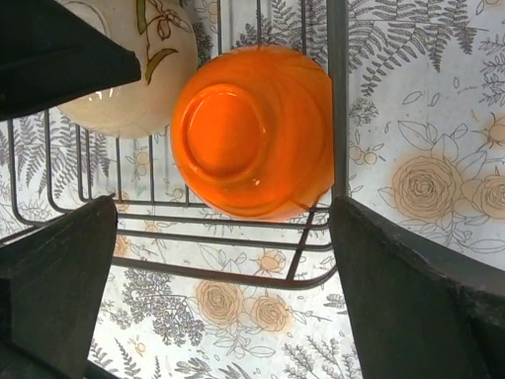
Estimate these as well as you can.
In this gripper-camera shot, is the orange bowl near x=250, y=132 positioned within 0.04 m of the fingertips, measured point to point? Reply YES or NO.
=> NO.
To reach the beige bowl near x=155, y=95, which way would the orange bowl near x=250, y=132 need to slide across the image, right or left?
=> Left.
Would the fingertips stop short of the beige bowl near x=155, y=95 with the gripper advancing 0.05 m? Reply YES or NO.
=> YES.
